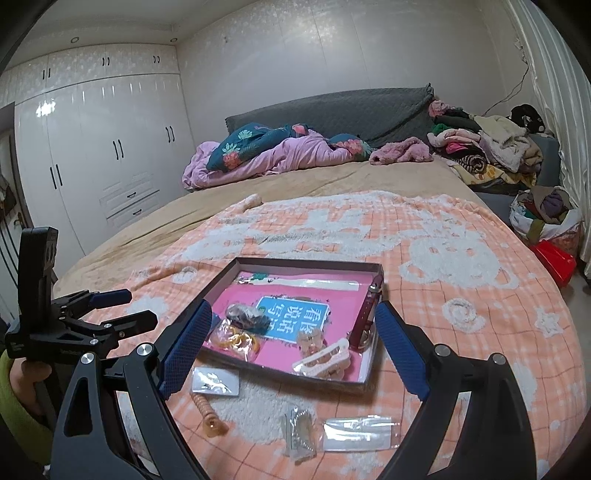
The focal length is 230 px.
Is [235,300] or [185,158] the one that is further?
[185,158]

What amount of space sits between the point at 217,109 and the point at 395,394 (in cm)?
303.3

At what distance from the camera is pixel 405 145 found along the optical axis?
1328mm

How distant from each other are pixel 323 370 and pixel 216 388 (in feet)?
0.466

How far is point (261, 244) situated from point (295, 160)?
1.088 metres

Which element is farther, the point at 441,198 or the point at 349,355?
the point at 441,198

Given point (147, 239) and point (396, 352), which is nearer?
point (396, 352)

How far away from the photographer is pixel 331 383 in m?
0.206

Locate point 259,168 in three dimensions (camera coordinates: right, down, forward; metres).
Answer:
(-0.251, -0.542, 1.585)

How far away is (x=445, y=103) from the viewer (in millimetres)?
1437

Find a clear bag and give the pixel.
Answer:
(357, 434)

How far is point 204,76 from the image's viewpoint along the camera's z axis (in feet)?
7.134

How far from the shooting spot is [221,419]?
0.208 m

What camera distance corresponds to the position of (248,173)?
159.8cm

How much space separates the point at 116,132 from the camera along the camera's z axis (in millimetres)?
1624

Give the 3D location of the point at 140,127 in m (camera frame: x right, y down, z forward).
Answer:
(-1.744, -1.310, 1.892)

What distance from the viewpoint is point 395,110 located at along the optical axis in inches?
63.39
